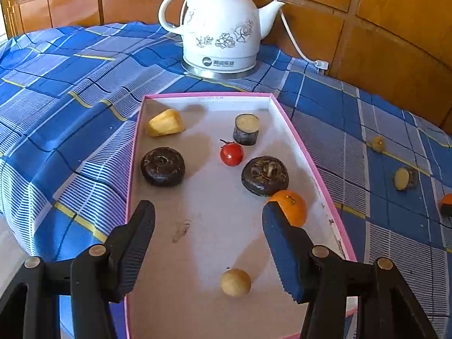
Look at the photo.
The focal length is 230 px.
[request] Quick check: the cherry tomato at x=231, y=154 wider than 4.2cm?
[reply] Nope.
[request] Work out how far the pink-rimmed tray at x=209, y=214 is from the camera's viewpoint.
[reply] 21.7cm.
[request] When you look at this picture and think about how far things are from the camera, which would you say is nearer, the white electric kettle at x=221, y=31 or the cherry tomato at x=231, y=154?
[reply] The cherry tomato.
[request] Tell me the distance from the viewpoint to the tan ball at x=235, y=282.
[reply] 15.2cm.
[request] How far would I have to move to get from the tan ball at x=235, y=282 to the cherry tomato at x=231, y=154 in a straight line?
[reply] 13.5cm.
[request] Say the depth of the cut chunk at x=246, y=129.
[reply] 27.7cm.
